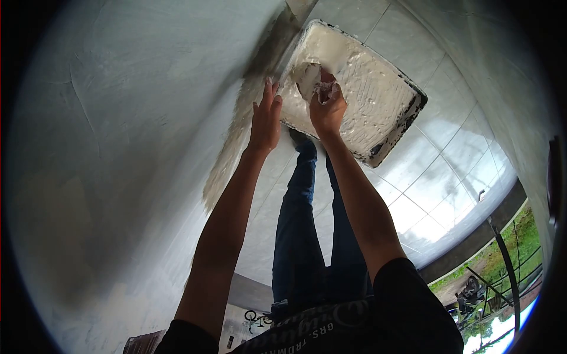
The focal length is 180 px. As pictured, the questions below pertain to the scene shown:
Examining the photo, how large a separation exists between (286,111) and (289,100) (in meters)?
0.03

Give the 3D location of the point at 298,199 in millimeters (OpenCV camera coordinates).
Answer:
(58, 65, 669)

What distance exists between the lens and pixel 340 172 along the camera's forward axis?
34.8 centimetres

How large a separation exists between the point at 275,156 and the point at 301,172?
0.33 m

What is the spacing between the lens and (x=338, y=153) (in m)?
0.34

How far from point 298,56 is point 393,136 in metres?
0.34

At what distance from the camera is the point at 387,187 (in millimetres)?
1071

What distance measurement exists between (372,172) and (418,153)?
336mm

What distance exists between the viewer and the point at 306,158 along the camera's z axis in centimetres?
90.5

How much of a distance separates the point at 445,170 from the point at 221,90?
1.40 meters

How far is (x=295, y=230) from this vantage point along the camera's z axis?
1.947 ft

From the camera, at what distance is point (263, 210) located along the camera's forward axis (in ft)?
4.66

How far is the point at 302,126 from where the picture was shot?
45.4cm

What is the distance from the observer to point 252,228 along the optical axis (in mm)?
1604

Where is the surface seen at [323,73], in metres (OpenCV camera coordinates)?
(0.090, -0.240, 0.344)

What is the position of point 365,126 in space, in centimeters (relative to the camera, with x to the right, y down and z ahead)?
(22.7, -15.2, 44.7)

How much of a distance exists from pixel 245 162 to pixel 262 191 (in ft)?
3.11

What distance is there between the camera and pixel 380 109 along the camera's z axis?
40.7 centimetres

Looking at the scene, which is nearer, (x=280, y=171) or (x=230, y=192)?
(x=230, y=192)
